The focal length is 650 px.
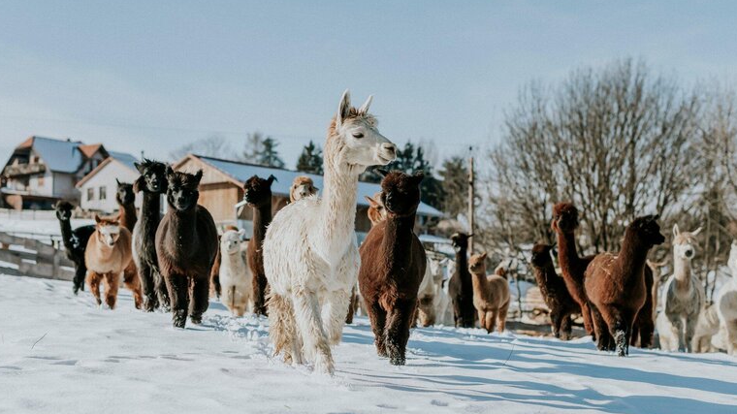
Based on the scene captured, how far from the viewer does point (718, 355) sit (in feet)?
29.5

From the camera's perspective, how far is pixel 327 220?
4503 millimetres

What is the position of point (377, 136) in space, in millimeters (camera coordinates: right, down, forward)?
(61, -484, 4474)

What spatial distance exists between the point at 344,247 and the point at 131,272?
22.3 ft

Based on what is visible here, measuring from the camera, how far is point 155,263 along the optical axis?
26.7 ft

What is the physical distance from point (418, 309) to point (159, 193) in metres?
5.15

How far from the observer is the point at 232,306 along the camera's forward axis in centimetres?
971

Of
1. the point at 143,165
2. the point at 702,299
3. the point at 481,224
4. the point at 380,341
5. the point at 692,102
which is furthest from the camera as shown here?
the point at 481,224

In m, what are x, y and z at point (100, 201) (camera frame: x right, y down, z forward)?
(-21.00, -0.46, 50.18)

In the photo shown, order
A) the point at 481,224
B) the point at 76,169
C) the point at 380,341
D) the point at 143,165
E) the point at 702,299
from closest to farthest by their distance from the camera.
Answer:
the point at 380,341 → the point at 143,165 → the point at 702,299 → the point at 481,224 → the point at 76,169

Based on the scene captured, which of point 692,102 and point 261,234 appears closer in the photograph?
point 261,234

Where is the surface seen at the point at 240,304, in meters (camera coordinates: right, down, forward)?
(-1.94, 1.49, 9.81)

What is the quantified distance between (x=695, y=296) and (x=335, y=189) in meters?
7.90

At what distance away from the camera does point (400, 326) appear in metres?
5.52

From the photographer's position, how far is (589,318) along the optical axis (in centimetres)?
954

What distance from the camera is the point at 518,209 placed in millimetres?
25378

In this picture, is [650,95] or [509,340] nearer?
[509,340]

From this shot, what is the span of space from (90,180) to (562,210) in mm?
49606

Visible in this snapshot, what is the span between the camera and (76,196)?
196 feet

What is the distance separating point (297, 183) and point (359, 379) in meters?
3.58

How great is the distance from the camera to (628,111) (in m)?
23.7

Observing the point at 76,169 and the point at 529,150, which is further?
the point at 76,169

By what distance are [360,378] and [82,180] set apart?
52252mm
